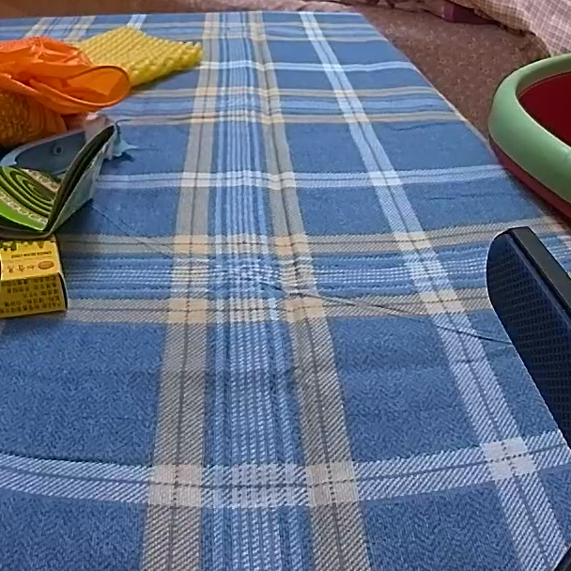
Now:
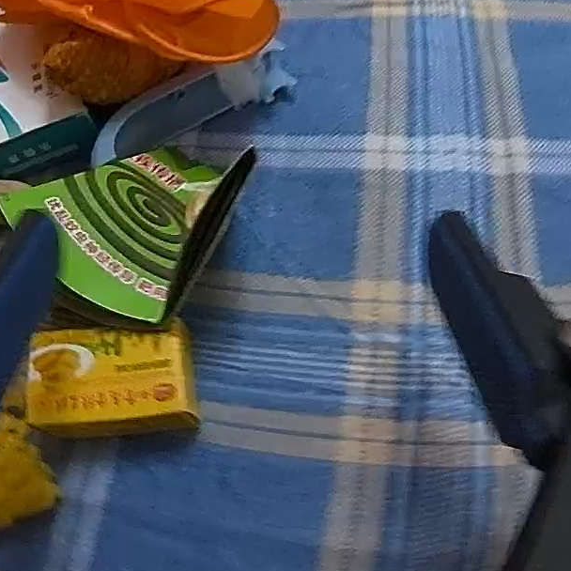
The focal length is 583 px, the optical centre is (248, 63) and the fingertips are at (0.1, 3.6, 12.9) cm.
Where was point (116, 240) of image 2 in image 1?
[15, 195]
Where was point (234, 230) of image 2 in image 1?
[92, 213]
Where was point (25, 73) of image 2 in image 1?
out of view
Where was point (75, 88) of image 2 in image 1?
out of view
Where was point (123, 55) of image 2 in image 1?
[26, 110]
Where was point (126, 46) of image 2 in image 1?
[29, 102]
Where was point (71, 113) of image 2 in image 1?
out of view
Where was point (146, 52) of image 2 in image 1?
[41, 109]
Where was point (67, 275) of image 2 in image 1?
out of view
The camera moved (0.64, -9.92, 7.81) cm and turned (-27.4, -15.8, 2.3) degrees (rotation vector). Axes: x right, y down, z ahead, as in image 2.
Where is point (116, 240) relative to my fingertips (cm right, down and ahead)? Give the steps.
Match in image 1: (15, 195)
Lens distortion: large, but it has little effect on this depth
Corrected for the turn = (15, 195) rotated by (27.4, 15.8, -2.3) degrees = (188, -85)
Shift in y = -85 - 240 = -325 px
Pixels from centre = -85 - 63 = -148 px
Depth = (focal length * move down - pixels from centre * move ahead) / shift = (583 * (-9.92) - (-148) * 7.81) / (-325) = (-5783.36 - (-1155.88)) / (-325) = -4627.48 / (-325) = 14.2 cm
Right of the camera ≈ -3.4 cm
Down from the camera ≈ 4.6 cm
Offset = (right, down, depth) - fingertips = (-3.4, 4.6, 14.2) - (0.1, 3.6, 12.9) = (-3.5, 1.0, 1.3) cm
Is that point where the fingertips would close? maybe
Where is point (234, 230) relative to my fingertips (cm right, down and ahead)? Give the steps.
Match in image 1: (92, 213)
Lens distortion: small
Corrected for the turn = (92, 213) rotated by (27.4, 15.8, -2.3) degrees = (260, -71)
Shift in y = -71 - 230 = -301 px
Pixels from centre = -71 - 63 = -134 px
Depth = (focal length * move down - pixels from centre * move ahead) / shift = (583 * (-9.92) - (-134) * 7.81) / (-301) = (-5783.36 - (-1046.54)) / (-301) = -4736.82 / (-301) = 15.7 cm
Right of the camera = (x - centre x) * depth / focal length = (234 - 248) * 15.7 / 583 = -0.4 cm
Down from the camera = (y - centre y) * depth / focal length = (230 - 63) * 15.7 / 583 = 4.5 cm
Offset = (right, down, depth) - fingertips = (-0.4, 4.5, 15.7) - (0.1, 3.6, 12.9) = (-0.5, 0.9, 2.8) cm
Is that point where the fingertips would close? no
